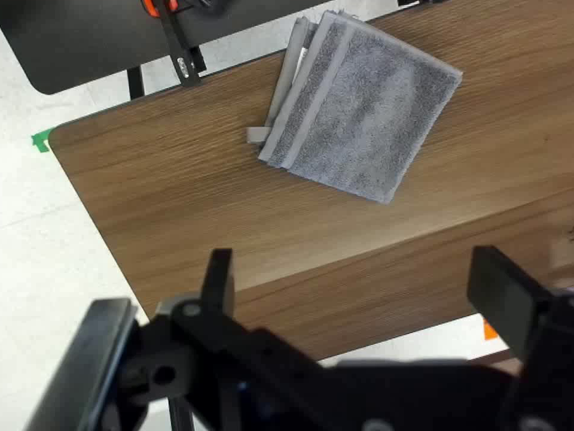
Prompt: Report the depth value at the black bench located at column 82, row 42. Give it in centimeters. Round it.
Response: roughly 46 centimeters

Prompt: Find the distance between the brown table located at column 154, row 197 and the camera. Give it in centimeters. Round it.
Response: roughly 53 centimeters

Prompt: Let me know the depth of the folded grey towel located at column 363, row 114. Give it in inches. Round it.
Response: roughly 19 inches

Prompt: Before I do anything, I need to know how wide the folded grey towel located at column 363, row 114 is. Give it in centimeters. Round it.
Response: roughly 17 centimeters

